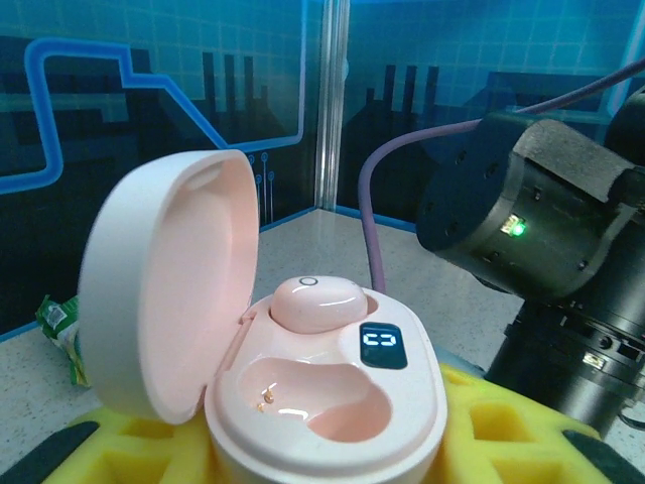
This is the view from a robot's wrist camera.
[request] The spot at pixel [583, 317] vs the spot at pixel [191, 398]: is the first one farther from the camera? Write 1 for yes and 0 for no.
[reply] 1
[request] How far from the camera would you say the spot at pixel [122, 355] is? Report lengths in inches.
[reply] 1.8
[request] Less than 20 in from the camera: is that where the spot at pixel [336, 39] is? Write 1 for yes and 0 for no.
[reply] 0
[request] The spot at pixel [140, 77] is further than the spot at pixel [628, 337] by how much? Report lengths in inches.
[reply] 13.0
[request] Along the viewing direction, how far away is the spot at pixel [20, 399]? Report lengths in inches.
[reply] 13.1
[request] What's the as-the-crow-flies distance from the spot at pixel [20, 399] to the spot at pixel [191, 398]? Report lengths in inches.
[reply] 15.0
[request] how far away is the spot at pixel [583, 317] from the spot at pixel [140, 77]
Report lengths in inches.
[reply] 21.2
